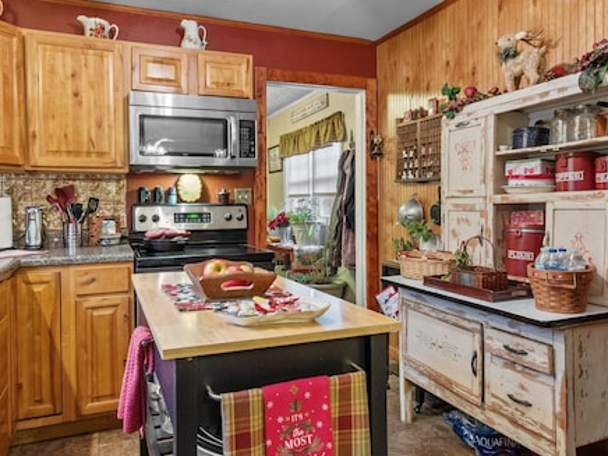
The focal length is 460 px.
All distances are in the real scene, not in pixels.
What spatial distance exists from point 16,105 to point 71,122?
304mm

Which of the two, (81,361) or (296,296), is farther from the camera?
(81,361)

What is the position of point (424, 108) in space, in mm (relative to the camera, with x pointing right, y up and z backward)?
(860, 861, -3332)

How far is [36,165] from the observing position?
2.72 m

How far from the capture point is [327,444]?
47.8 inches

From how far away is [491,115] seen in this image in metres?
2.49

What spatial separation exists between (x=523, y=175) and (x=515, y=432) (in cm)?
120

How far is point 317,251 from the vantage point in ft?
16.6

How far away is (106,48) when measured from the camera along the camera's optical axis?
2841mm

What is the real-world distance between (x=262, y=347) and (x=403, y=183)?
2.65m

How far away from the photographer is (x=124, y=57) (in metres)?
2.91

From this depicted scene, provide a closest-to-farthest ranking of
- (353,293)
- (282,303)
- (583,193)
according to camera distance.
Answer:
(282,303) < (583,193) < (353,293)

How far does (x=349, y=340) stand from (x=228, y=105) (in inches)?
87.7

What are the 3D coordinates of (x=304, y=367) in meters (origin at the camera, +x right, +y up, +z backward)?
(0.00, -0.37, -1.24)

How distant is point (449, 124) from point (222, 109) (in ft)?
4.77

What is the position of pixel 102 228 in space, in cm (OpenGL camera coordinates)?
(-136, 0, -309)

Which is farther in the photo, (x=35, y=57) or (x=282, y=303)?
(x=35, y=57)

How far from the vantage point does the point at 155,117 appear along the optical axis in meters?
2.92

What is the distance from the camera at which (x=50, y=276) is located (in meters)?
2.47

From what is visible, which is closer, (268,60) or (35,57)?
(35,57)

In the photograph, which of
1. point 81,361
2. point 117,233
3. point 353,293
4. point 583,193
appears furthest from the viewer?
point 353,293

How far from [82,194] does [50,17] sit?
1.18 meters

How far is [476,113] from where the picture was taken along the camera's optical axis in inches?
102
